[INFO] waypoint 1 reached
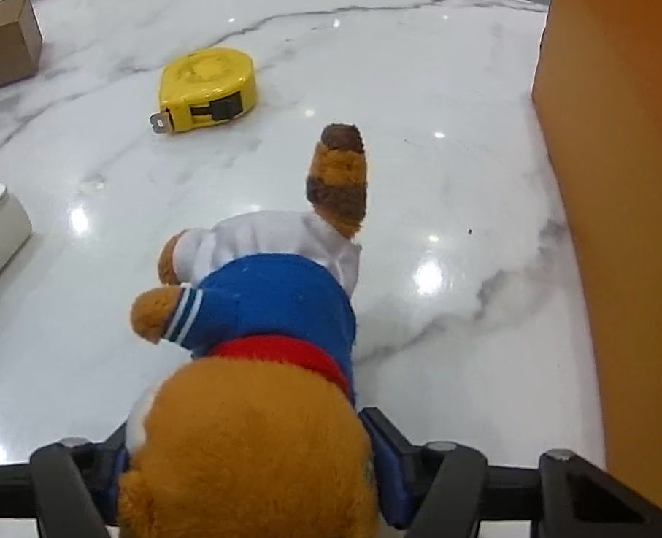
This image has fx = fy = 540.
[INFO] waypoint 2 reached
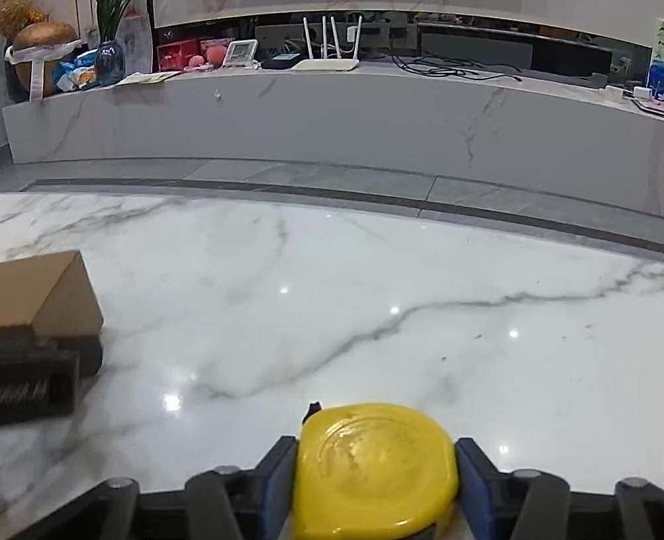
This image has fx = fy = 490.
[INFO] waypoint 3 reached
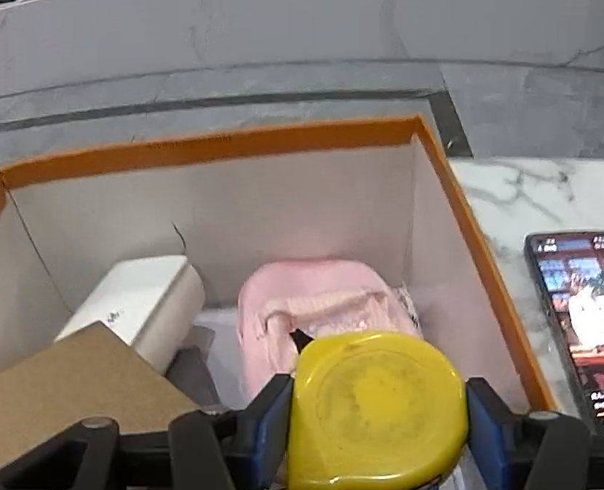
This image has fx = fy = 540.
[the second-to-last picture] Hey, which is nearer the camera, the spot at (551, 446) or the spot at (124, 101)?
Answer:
The spot at (551, 446).
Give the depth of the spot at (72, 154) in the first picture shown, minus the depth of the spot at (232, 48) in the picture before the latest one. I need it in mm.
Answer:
-1415 mm.
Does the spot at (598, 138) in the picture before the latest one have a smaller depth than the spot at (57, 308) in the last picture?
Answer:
No.
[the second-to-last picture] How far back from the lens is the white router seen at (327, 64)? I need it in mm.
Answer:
1457 mm.
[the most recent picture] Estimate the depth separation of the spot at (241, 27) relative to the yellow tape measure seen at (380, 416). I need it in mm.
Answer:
1310 mm.
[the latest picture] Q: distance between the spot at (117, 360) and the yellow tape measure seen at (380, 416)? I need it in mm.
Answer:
79 mm.
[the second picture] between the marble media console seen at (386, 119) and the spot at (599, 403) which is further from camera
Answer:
The marble media console seen at (386, 119).
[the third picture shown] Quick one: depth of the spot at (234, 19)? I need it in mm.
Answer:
1413 mm.
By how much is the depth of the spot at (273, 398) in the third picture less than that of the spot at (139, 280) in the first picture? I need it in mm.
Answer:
83 mm.
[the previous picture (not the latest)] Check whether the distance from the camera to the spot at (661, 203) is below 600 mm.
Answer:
No.
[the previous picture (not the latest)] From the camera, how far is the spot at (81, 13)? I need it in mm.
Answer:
1798 mm.
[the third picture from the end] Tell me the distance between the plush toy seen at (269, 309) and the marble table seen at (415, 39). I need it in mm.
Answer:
264 mm.
